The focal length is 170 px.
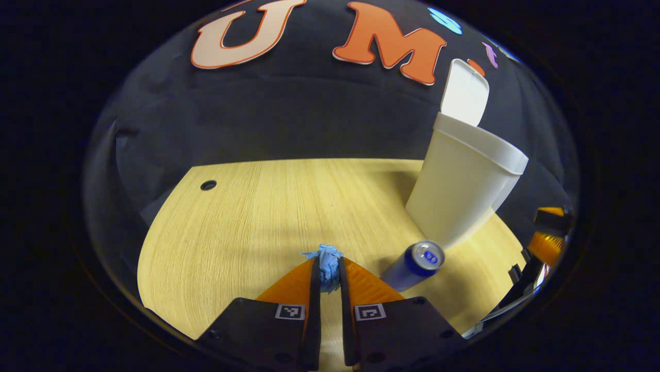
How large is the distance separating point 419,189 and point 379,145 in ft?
1.000

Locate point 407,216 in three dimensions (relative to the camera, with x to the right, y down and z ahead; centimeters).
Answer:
(18.9, 7.3, 37.6)

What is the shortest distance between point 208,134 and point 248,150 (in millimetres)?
154

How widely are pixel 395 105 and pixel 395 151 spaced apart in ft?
0.709

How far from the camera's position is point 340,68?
0.357 m

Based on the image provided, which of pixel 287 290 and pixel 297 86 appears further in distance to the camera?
pixel 297 86

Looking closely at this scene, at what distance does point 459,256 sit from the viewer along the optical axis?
27.7 centimetres

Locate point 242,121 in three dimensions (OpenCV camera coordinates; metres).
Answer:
(-0.263, -0.231, 0.398)

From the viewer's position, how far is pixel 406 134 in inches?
21.04

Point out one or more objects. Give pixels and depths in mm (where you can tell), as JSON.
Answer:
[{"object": "bin", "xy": [459, 186], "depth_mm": 228}, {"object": "can", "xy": [415, 265]}]

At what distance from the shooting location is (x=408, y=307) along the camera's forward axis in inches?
2.19

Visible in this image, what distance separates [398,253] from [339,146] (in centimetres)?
42.8

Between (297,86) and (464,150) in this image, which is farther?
(297,86)

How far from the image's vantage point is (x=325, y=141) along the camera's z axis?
53.1cm

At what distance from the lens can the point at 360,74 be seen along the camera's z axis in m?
0.384

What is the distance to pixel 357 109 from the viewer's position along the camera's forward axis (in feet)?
1.558

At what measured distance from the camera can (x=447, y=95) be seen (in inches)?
9.24

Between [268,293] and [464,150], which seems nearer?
[268,293]
